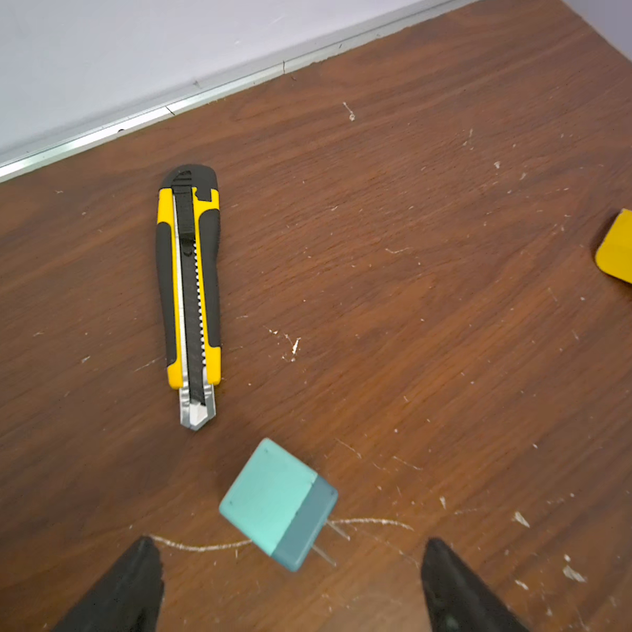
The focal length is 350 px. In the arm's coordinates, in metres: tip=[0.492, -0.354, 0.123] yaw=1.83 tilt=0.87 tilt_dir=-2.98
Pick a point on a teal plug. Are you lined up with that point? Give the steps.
Teal plug: at (273, 501)
Spot straight below the gripper: (268, 526)
Error right in the picture: about 0.002 m
Error up in the picture: about 0.010 m
Picture right, in the arm's axes = (cos(yaw), sin(yaw)) = (cos(1.83), sin(1.83)) = (-0.256, 0.967)
Picture up, in the arm's axes = (-sin(yaw), cos(yaw)) = (-0.967, -0.256)
Move = error right * picture right + error up * picture up = 0.002 * (-0.256, 0.967) + 0.010 * (-0.967, -0.256) = (-0.010, -0.001) m
Target = tip + move = (0.492, -0.354) + (-0.010, -0.001) = (0.482, -0.355) m
Distance to move = sqrt((-0.010)^2 + (-0.001)^2) = 0.010 m
Lined up (within 0.02 m)? 0.010 < 0.02, so yes
